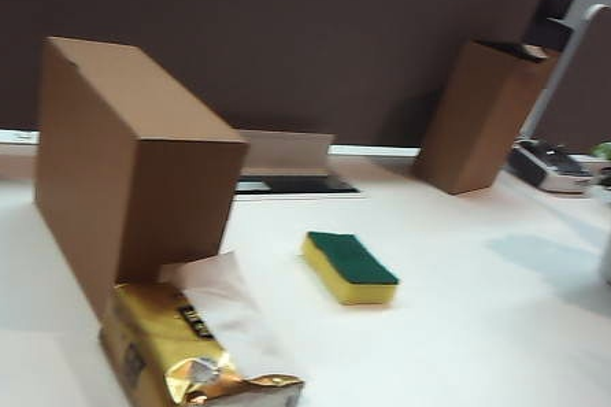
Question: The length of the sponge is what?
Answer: 0.118 m

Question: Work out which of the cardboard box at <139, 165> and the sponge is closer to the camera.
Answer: the cardboard box

